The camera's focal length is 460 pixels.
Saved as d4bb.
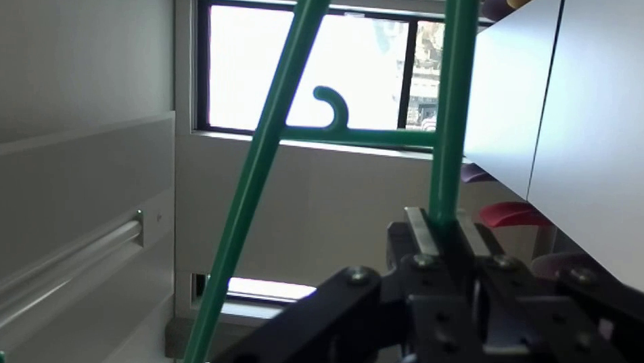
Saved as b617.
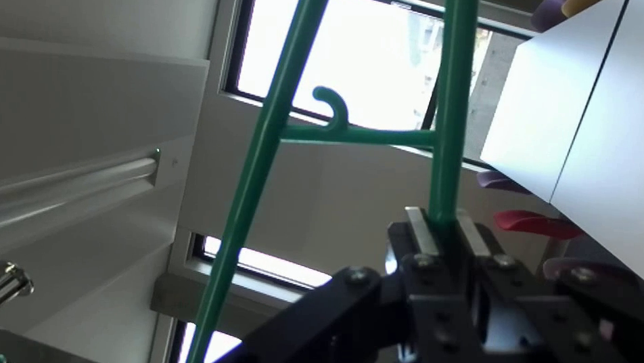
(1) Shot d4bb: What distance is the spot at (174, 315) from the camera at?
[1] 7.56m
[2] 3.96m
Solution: [2] 3.96m
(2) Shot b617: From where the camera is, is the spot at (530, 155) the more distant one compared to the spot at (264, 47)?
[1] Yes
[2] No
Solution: [2] No
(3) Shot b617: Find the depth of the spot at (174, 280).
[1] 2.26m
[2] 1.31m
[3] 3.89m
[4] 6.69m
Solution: [3] 3.89m
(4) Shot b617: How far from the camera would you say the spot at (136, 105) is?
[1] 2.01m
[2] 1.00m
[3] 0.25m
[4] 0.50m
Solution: [1] 2.01m
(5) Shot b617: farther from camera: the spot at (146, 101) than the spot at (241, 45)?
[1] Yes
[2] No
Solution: [2] No
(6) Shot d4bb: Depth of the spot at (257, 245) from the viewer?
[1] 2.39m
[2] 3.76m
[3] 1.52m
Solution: [2] 3.76m
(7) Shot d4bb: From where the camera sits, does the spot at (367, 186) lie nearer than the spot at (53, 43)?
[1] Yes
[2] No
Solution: [2] No
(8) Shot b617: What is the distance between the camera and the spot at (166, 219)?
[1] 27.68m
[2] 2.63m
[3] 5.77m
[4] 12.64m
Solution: [2] 2.63m
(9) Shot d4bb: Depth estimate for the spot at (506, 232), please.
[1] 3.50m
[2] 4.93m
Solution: [1] 3.50m
